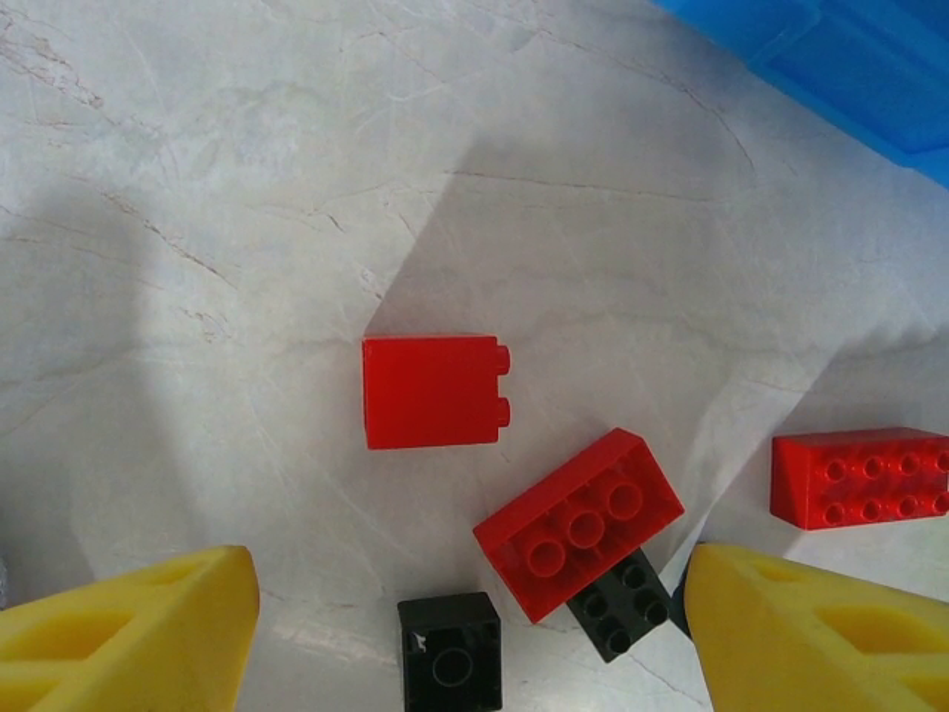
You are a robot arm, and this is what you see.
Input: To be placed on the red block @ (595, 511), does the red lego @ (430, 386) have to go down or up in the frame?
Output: down
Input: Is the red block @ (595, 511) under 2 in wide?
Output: yes
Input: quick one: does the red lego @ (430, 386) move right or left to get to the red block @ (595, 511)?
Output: right
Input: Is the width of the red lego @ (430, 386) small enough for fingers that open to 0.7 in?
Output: no
